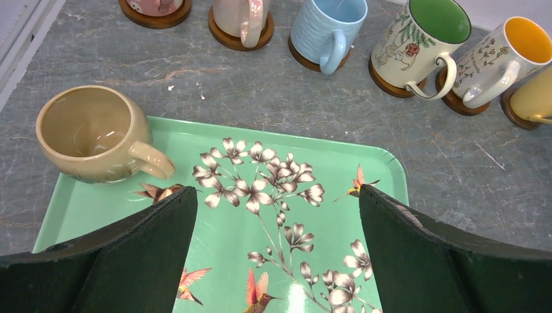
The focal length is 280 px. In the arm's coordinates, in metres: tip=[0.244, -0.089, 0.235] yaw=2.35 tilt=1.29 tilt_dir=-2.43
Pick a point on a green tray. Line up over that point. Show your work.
Green tray: at (230, 240)
Spot straight below the gripper: (240, 240)
Gap right in the picture ≈ -0.012 m
Gap up in the picture ≈ -0.001 m
Picture right, in the arm's axes = (cos(yaw), sin(yaw)) = (cos(2.35), sin(2.35)) = (-0.703, 0.711)
Picture up, in the arm's axes = (-sin(yaw), cos(yaw)) = (-0.711, -0.703)
Move = gap right × picture right + gap up × picture up = -0.012 × (-0.703, 0.711) + (-0.001) × (-0.711, -0.703) = (0.009, -0.008) m
Goal = tip + move = (0.244, -0.089) + (0.009, -0.008) = (0.253, -0.097) m
Length of the move = √(0.009² + (-0.008)²) = 0.012 m
Lined up before moving (within 0.02 m)? 0.012 < 0.02, so yes
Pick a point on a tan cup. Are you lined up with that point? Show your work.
Tan cup: at (92, 127)
Spot straight below the gripper: (240, 240)
Gap right in the picture ≈ -0.184 m
Gap up in the picture ≈ 0.124 m
Picture right, in the arm's axes = (cos(yaw), sin(yaw)) = (cos(2.35), sin(2.35)) = (-0.703, 0.711)
Picture up, in the arm's axes = (-sin(yaw), cos(yaw)) = (-0.711, -0.703)
Move = gap right × picture right + gap up × picture up = -0.184 × (-0.703, 0.711) + 0.124 × (-0.711, -0.703) = (0.041, -0.218) m
Goal = tip + move = (0.244, -0.089) + (0.041, -0.218) = (0.285, -0.307) m
Length of the move = √(0.041² + (-0.218)²) = 0.222 m
Lined up (within 0.02 m)? 0.222 ≥ 0.02, so no
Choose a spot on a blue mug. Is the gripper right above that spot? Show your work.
Blue mug: at (328, 22)
Spot straight below the gripper: (240, 240)
Gap right in the picture ≈ 0.099 m
Gap up in the picture ≈ 0.281 m
Picture right, in the arm's axes = (cos(yaw), sin(yaw)) = (cos(2.35), sin(2.35)) = (-0.703, 0.711)
Picture up, in the arm's axes = (-sin(yaw), cos(yaw)) = (-0.711, -0.703)
Move = gap right × picture right + gap up × picture up = 0.099 × (-0.703, 0.711) + 0.281 × (-0.711, -0.703) = (-0.269, -0.127) m
Goal = tip + move = (0.244, -0.089) + (-0.269, -0.127) = (-0.025, -0.216) m
Length of the move = √((-0.269)² + (-0.127)²) = 0.297 m
Lined up (within 0.02 m)? 0.297 ≥ 0.02, so no
